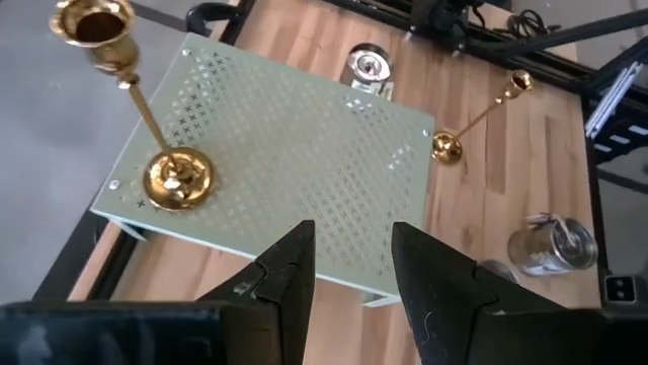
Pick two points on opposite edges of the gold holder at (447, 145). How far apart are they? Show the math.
Actual size ~ 19.9 cm
Edges: (435, 159), (523, 71)
Size in pixels = sqrt((523 - 435)**2 + (159 - 71)**2) = 124 px
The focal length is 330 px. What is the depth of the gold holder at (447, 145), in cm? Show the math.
Depth = focal length * actual size / size in pixels = 330 * 19.9 / 124 = 53.0 cm
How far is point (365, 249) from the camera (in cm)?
33.5
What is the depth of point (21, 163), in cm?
120.1
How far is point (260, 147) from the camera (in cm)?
35.1
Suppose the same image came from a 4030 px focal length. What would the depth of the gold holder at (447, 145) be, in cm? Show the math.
Depth = focal length * actual size / size in pixels = 4030 * 19.9 / 124 = 646.8 cm
